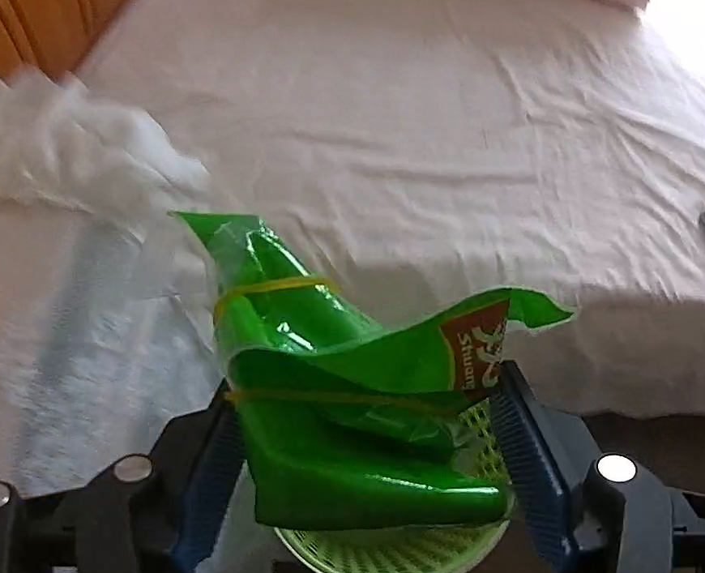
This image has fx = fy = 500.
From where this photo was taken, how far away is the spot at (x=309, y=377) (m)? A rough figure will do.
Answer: Around 0.09 m.
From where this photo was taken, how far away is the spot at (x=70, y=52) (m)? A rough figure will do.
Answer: Around 0.71 m.
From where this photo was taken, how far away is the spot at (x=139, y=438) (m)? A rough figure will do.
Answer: Around 0.27 m.
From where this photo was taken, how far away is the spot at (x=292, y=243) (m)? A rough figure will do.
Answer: Around 0.61 m.
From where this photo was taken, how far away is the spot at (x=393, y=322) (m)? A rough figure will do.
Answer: Around 0.60 m.
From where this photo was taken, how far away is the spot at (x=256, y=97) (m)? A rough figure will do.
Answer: Around 0.73 m.
